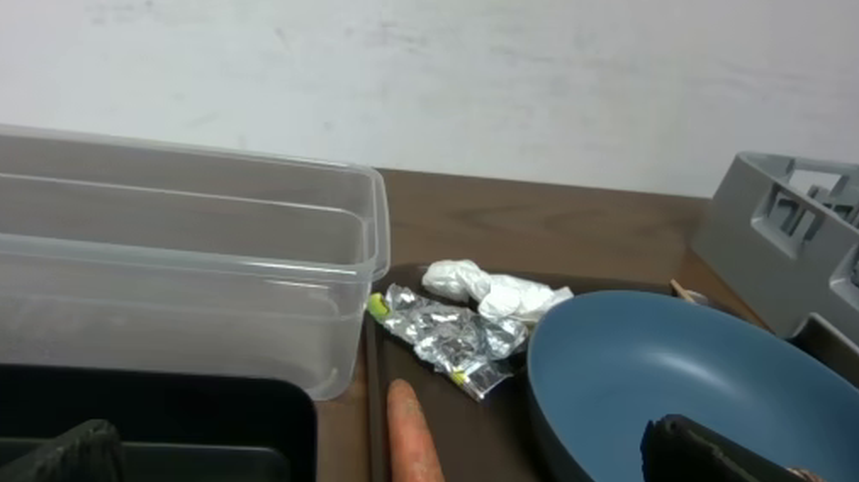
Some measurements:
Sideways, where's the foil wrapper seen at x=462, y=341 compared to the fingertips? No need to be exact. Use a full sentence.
Relative to the jaws, the side-to-side position of the foil wrapper seen at x=462, y=341 is 49 millimetres right.
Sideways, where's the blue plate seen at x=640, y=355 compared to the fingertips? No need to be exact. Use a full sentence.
Relative to the jaws, the side-to-side position of the blue plate seen at x=640, y=355 is 169 millimetres right.
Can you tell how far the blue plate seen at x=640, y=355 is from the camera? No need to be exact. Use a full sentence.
In camera coordinates, the blue plate seen at x=640, y=355 has a depth of 365 millimetres.
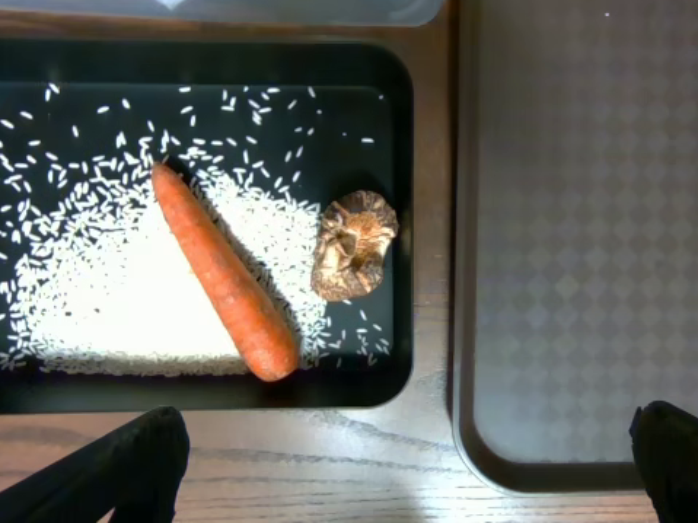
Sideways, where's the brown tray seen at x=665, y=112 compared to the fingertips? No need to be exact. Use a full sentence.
Relative to the jaws, the side-to-side position of the brown tray seen at x=665, y=112 is 154 millimetres right.
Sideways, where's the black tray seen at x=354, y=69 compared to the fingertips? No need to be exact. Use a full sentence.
Relative to the jaws, the side-to-side position of the black tray seen at x=354, y=69 is 32 millimetres left.
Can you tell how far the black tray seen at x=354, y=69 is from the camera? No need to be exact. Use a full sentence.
In camera coordinates, the black tray seen at x=354, y=69 has a depth of 264 millimetres.
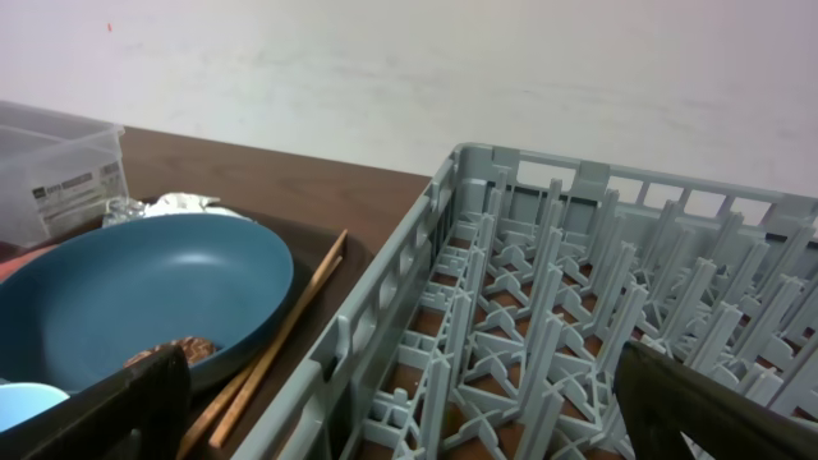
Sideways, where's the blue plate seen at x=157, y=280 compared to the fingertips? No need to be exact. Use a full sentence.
Relative to the jaws, the side-to-side position of the blue plate seen at x=157, y=280 is 222 millimetres left.
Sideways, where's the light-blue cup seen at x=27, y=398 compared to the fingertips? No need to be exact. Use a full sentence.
Relative to the jaws, the side-to-side position of the light-blue cup seen at x=27, y=398 is 165 millimetres left.
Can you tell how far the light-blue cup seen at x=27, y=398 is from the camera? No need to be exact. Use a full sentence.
In camera coordinates, the light-blue cup seen at x=27, y=398 has a depth of 180 millimetres.
